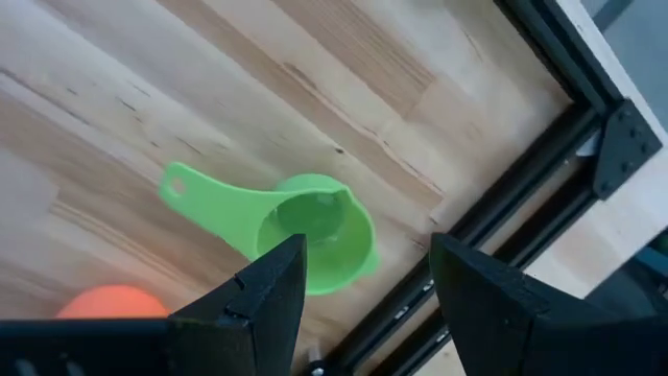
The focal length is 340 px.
Q1. In the photo, does the green measuring cup appear to the left of the hand? Reply YES or NO.
A1. YES

Q2. How much further along its pointing direction must the tool tip go to reach the level of the green measuring cup?
A2. 14.6 centimeters in the pointing direction.

